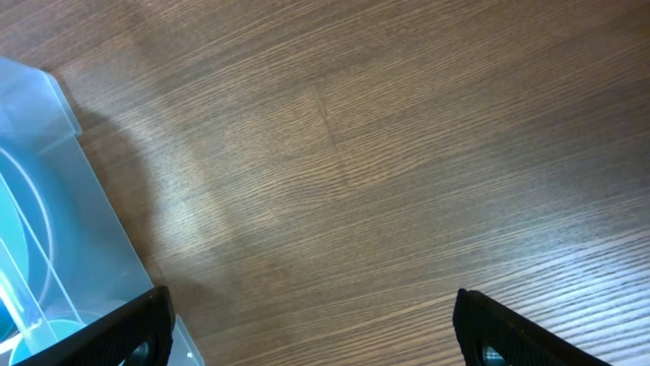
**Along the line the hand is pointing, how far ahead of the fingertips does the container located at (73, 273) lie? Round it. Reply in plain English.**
Measured along the approach axis, the fingertips are short of the container located at (73, 273) by 0.13 m.

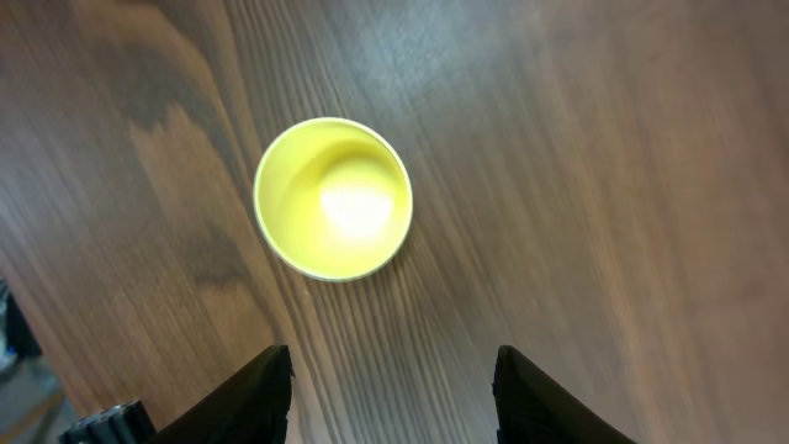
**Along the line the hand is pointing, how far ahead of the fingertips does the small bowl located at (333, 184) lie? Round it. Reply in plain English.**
Measured along the approach axis, the fingertips are short of the small bowl located at (333, 184) by 0.19 m.

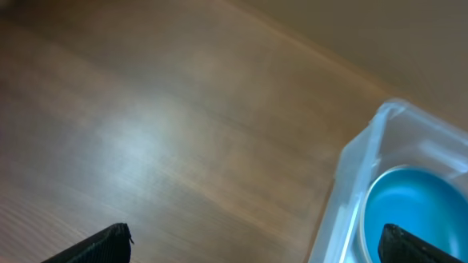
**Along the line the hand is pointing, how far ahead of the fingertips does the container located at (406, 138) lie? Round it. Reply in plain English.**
Measured along the approach axis, the fingertips are short of the container located at (406, 138) by 0.30 m.

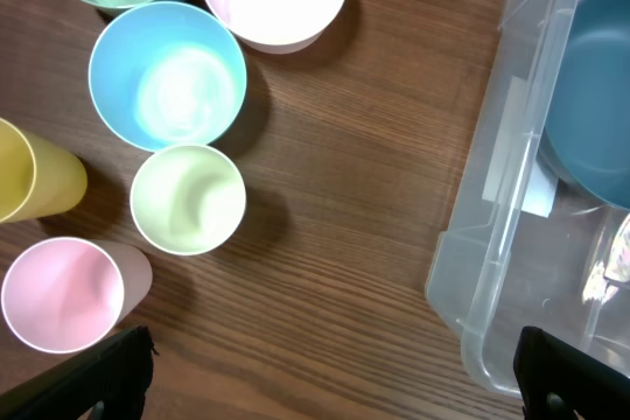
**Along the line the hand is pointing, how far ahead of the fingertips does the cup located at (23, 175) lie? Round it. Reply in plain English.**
Measured along the approach axis, the fingertips are short of the cup located at (23, 175) by 0.23 m.

